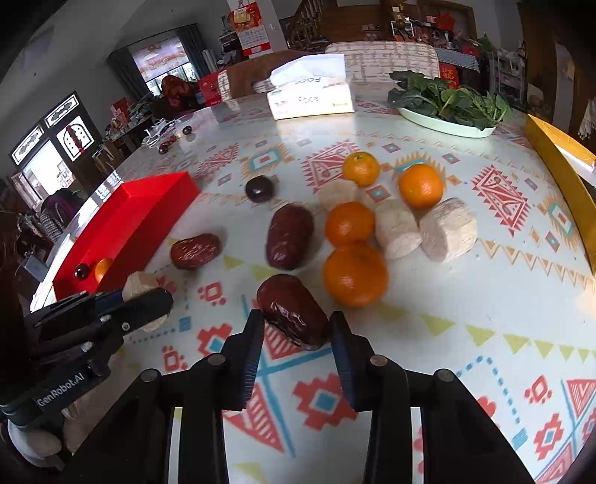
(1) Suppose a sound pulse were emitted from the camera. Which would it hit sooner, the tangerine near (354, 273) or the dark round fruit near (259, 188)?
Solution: the tangerine
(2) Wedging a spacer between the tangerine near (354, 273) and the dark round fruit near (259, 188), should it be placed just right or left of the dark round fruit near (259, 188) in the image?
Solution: right
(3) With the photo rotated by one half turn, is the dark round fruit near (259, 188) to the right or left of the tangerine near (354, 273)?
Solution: right
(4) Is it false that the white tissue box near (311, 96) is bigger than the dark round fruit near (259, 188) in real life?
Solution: no
